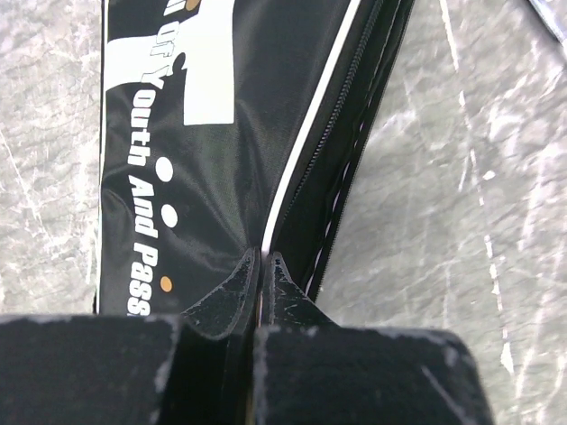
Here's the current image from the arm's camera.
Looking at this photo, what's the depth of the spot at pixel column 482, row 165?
24.7 centimeters

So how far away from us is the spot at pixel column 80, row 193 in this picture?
24.9 centimeters

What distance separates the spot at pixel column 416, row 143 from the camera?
24.5 centimeters

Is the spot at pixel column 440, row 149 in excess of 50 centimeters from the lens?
No

